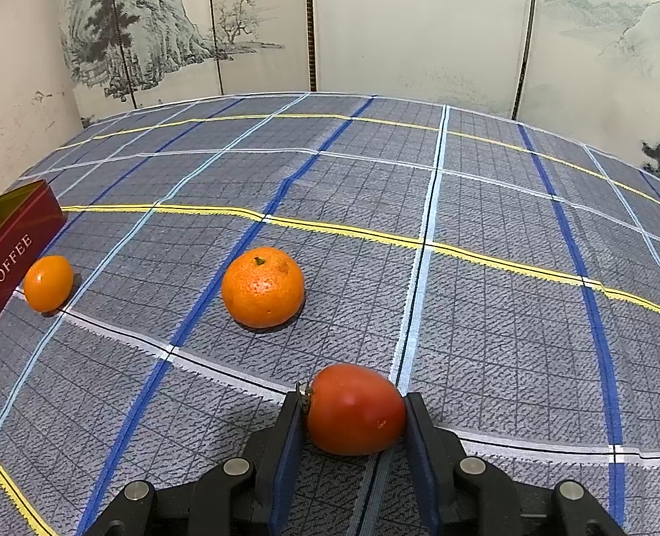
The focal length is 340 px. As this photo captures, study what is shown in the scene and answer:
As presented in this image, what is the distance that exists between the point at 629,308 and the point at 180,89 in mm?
1449

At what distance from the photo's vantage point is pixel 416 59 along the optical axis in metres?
0.662

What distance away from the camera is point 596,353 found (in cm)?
12.9

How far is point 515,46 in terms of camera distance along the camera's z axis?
544mm

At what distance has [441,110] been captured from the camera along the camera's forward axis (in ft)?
1.343

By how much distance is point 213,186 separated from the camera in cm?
26.3

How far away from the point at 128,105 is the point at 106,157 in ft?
3.929

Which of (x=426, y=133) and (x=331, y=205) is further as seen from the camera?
(x=426, y=133)

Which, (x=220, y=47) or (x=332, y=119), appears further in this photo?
(x=220, y=47)

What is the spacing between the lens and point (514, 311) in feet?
0.502

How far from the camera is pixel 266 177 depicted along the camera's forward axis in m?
0.265

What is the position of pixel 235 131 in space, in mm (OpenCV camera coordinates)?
(-111, -162, 366)

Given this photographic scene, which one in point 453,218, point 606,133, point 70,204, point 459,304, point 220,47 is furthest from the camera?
point 220,47

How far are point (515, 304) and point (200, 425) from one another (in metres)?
0.161

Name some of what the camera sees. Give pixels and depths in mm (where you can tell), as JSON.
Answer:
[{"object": "red tomato", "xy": [355, 408], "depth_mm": 95}, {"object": "painted screen", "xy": [410, 18]}]

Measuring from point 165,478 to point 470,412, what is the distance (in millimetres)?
125

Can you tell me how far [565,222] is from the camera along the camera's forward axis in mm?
214

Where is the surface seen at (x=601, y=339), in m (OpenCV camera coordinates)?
(0.144, 0.033, 0.134)
